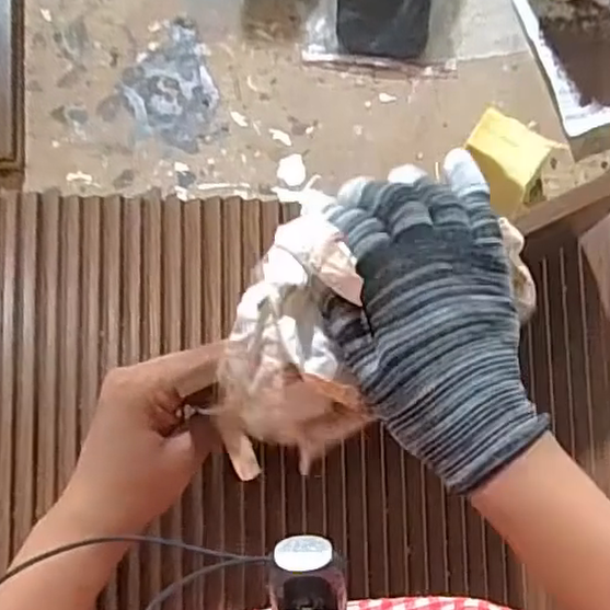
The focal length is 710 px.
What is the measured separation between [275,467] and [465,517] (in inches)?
4.23

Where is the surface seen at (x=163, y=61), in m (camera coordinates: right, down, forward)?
(-0.115, -0.197, 0.705)

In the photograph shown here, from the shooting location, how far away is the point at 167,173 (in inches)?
26.23

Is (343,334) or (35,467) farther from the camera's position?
(35,467)

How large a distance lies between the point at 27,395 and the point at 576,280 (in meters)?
0.38

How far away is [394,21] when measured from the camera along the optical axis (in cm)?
68.9

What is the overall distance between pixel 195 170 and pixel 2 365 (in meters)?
0.25

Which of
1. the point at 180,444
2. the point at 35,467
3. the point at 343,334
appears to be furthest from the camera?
the point at 35,467

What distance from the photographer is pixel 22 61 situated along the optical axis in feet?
2.28

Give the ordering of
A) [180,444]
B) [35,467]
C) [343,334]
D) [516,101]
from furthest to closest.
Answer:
1. [516,101]
2. [35,467]
3. [180,444]
4. [343,334]

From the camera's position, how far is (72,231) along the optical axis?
52.6 cm

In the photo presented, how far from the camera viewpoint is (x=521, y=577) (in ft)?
1.16

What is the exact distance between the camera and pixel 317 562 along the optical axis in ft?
0.72

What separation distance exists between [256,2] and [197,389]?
469 millimetres

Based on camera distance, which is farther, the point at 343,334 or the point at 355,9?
the point at 355,9

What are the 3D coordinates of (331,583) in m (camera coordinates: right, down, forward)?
(0.009, 0.095, 0.228)

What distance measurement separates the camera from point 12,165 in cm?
66.7

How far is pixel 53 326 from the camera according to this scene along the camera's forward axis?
0.50 metres

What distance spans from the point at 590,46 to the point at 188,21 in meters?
0.36

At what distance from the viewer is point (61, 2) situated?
0.72 metres

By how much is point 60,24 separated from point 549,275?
477mm

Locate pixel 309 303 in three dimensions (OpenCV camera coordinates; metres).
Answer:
(0.004, 0.003, 0.371)

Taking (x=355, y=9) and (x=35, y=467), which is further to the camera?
(x=355, y=9)
